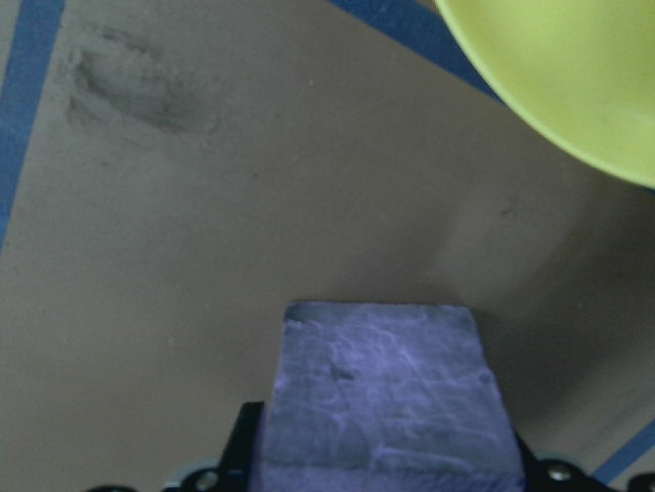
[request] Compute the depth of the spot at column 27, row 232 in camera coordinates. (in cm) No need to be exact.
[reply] 15 cm
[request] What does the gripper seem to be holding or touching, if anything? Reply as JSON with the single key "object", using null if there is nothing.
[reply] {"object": "purple block-shaped object"}
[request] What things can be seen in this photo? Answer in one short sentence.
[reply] A purple block-shaped object, part of a round yellow dish, black gripper parts and a greyish-brown surface with blue strips are in view.
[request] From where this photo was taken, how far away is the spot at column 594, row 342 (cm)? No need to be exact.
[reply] 16 cm
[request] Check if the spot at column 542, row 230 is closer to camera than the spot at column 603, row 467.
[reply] yes
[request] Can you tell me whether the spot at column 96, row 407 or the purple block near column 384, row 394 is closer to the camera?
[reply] the purple block near column 384, row 394
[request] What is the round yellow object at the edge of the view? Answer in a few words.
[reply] A yellow bowl or plate
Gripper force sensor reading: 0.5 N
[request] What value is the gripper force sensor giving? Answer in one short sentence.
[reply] The gripper force sensor reads 0.5 N.
